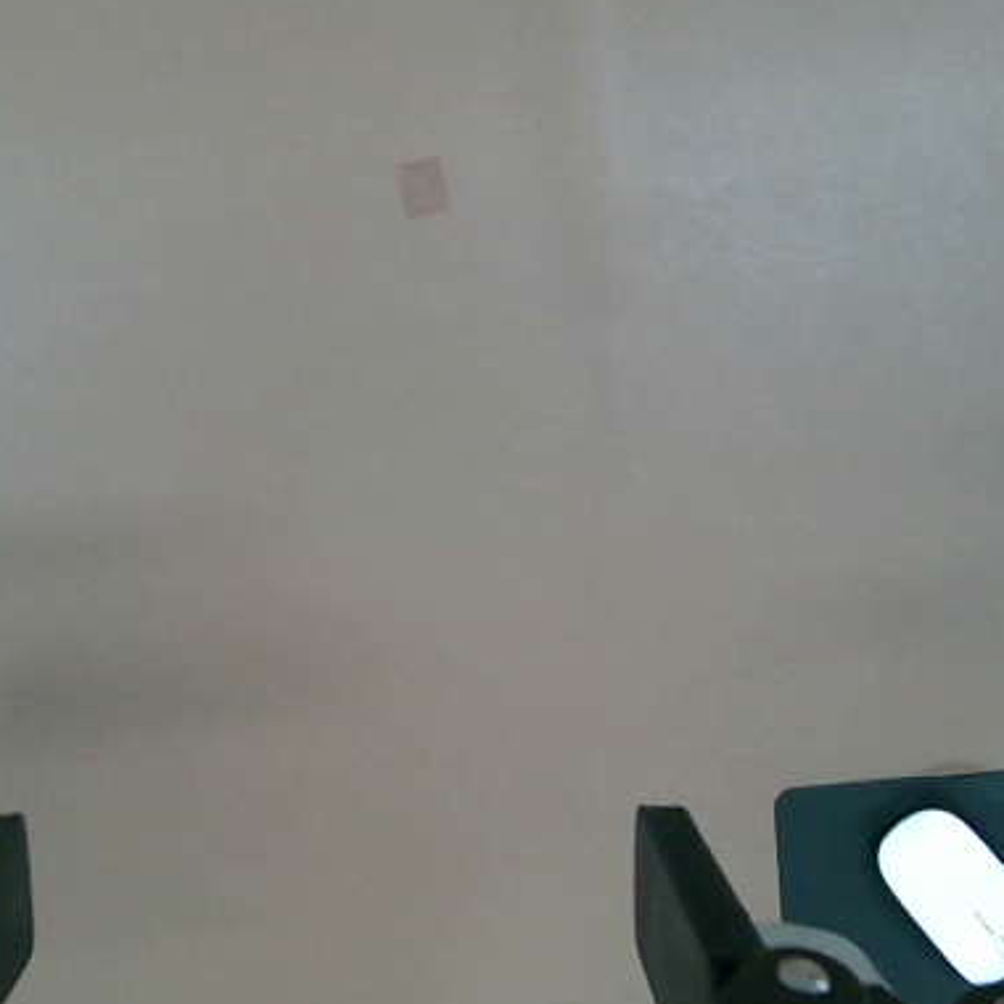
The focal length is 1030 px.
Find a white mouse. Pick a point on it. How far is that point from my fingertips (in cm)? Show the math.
Where the fingertips would meet: pixel (337, 829), depth ~ 16.4 cm
White mouse: pixel (965, 899), depth ~ 57.0 cm
Forward = object depth - fingertip depth = 57.0 - 16.4 = 40.6 cm
Right of the fingertips ~ 32.7 cm
Down from the fingertips ~ 19.5 cm
Straight-line distance = sqrt(forward**2 + right**2 + down**2) = sqrt(40.6**2 + 32.7**2 + 19.5**2) = 55.7 cm
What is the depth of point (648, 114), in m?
0.546
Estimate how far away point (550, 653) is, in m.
0.576
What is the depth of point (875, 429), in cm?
56.2
